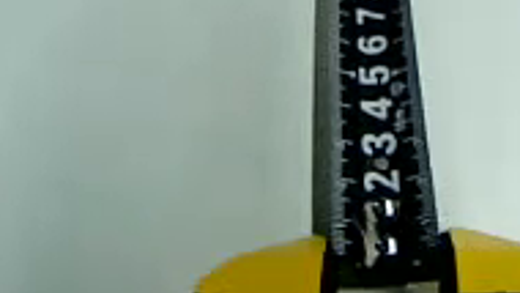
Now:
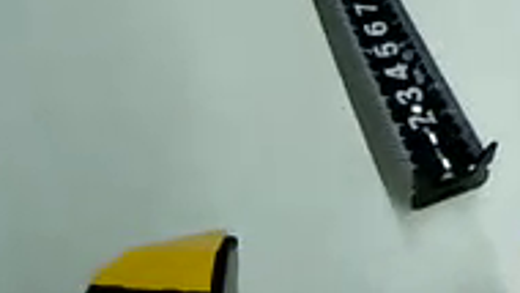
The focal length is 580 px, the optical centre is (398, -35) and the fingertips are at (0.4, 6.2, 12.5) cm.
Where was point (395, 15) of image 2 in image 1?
[400, 30]
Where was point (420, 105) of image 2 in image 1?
[387, 153]
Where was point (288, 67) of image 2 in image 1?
[266, 63]
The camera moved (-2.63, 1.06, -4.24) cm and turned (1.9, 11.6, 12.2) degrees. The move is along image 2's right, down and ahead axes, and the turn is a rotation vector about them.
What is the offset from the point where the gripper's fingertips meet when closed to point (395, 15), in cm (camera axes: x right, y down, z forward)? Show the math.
Same point in image 1: (400, 30)
Lens distortion: small
Without the rotation = (400, 30) rotated by (-1.9, -11.6, -12.2) degrees = (298, 62)
Parallax in x = 298 - 395 = -97 px
Pixels from centre = 298 - 398 = -100 px
Depth = (focal length * move right - pixels from centre * move ahead) / parallax = (580 * (-2.63) - (-100) * (-4.24)) / (-97) = (-1525.4 - 424) / (-97) = -1949.4 / (-97) = 20.1 cm
Right of the camera = (x - centre x) * depth / focal length = (395 - 398) * 20.1 / 580 = -0.1 cm
Down from the camera = (y - centre y) * depth / focal length = (15 - (-35)) * 20.1 / 580 = 1.7 cm
Offset = (right, down, depth) - fingertips = (-0.1, 1.7, 20.1) - (0.4, 6.2, 12.5) = (-0.5, -4.5, 7.6) cm
Between the fingers? no
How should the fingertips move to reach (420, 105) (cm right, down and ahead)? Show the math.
Same point in image 1: (387, 153)
Lens distortion: small
Without the rotation = (387, 153) rotated by (-1.9, -11.6, -12.2) degrees = (311, 189)
Parallax in x = 311 - 420 = -109 px
Pixels from centre = 311 - 398 = -87 px
Depth = (focal length * move right - pixels from centre * move ahead) / parallax = (580 * (-2.63) - (-87) * (-4.24)) / (-109) = (-1525.4 - 368.88) / (-109) = -1894.28 / (-109) = 17.4 cm
Right of the camera = (x - centre x) * depth / focal length = (420 - 398) * 17.4 / 580 = 0.7 cm
Down from the camera = (y - centre y) * depth / focal length = (105 - (-35)) * 17.4 / 580 = 4.2 cm
Offset = (right, down, depth) - fingertips = (0.7, 4.2, 17.4) - (0.4, 6.2, 12.5) = (0.3, -2.0, 4.9) cm
Between the fingers? no
